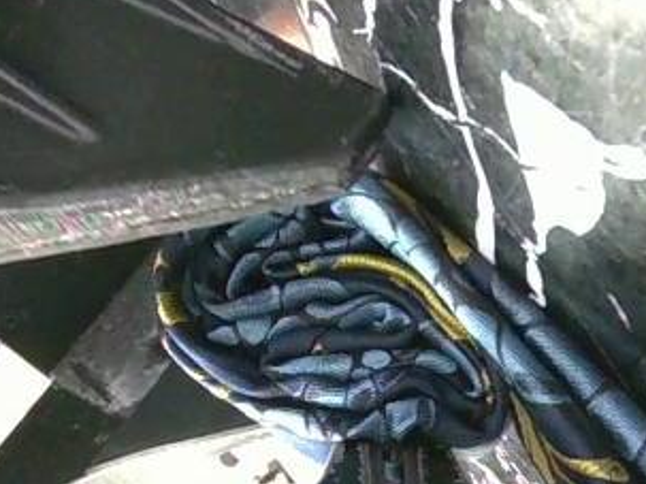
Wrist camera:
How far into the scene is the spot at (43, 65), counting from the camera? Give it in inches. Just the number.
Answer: 4.6
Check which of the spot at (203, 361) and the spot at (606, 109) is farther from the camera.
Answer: spot at (203, 361)
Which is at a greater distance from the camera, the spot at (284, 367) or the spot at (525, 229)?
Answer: spot at (284, 367)
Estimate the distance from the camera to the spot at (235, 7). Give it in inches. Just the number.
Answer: 5.9
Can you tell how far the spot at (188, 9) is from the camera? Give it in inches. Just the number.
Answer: 4.6
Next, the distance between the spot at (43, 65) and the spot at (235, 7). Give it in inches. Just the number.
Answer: 1.7
